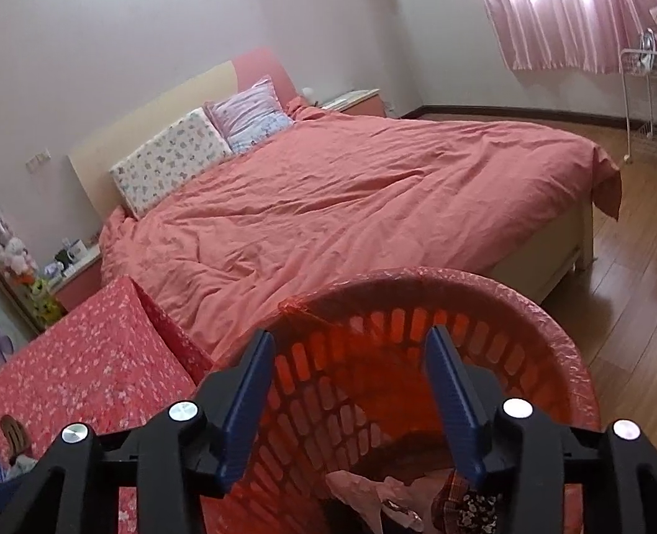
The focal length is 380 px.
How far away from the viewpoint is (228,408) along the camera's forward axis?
8.3cm

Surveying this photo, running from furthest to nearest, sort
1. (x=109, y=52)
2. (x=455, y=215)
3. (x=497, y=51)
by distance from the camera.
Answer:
(x=497, y=51), (x=109, y=52), (x=455, y=215)

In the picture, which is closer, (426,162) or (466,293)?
(466,293)

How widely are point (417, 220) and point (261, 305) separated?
13.98 inches

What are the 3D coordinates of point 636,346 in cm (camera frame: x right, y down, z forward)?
(77.9, 22.2, 73.1)

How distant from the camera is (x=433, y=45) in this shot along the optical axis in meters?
2.328

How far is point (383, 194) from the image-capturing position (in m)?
0.949

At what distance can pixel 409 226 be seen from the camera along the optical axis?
76.3 cm

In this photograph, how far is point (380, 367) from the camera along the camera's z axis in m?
0.329

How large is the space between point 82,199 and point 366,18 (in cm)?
228.2

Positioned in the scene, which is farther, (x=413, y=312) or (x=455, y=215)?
(x=455, y=215)

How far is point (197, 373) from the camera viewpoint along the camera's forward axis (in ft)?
1.741

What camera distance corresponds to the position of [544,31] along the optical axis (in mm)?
1543

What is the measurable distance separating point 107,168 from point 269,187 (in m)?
1.160

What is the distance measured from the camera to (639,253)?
3.091ft

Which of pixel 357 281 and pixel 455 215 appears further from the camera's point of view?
pixel 455 215

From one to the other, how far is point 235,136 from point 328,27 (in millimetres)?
1088

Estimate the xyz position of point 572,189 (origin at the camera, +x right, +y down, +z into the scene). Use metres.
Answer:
(0.565, -0.173, 0.748)

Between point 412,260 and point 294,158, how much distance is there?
1020 mm

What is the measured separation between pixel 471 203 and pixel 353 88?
210.7 centimetres

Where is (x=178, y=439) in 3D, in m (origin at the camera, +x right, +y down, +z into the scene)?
(-0.032, 0.036, 0.070)

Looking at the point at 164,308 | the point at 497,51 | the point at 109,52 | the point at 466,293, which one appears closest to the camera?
the point at 466,293

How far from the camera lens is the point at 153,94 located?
6.269 feet
